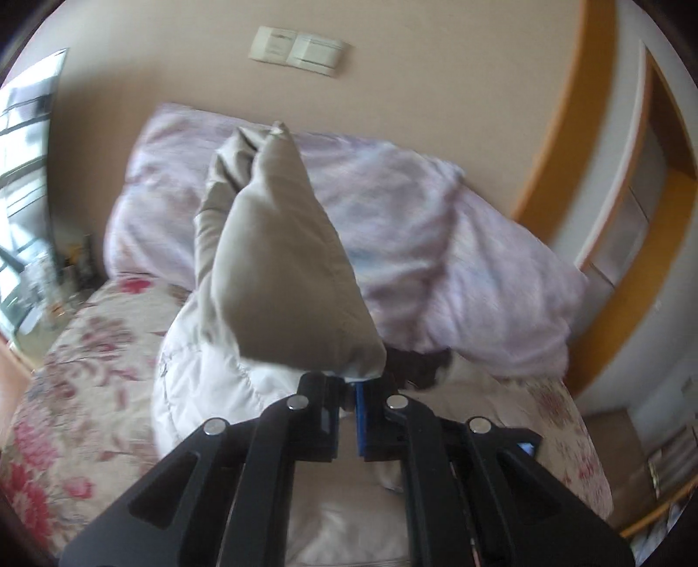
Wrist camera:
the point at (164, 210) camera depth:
37 centimetres.
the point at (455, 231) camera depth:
47 centimetres.
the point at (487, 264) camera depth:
47 centimetres.
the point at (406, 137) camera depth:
47 centimetres.
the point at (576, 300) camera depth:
55 centimetres.
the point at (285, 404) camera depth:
7 centimetres.
